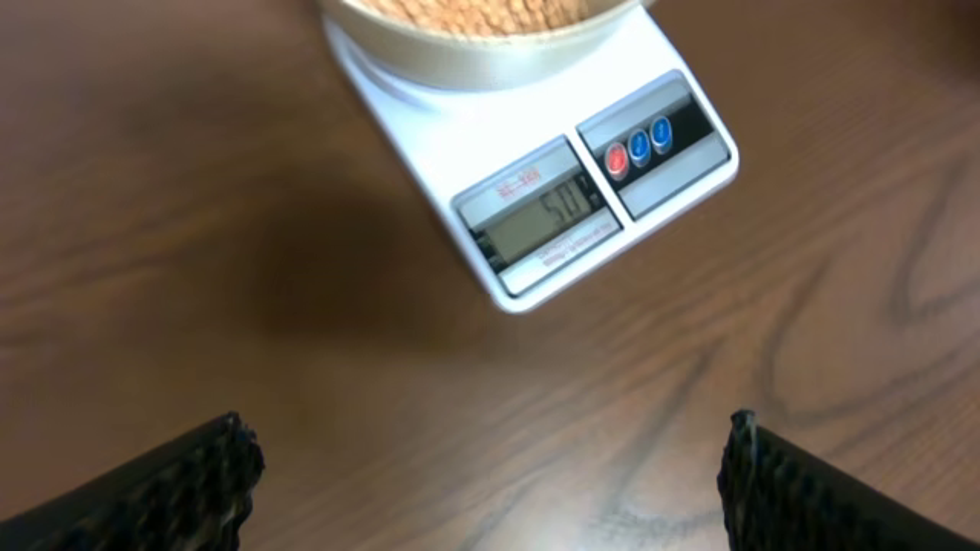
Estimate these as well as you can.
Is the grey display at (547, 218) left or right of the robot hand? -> Right
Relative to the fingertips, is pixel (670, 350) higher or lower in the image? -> Higher
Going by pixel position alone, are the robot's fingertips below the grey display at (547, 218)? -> Yes
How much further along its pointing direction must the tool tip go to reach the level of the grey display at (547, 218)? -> 15.6 centimetres
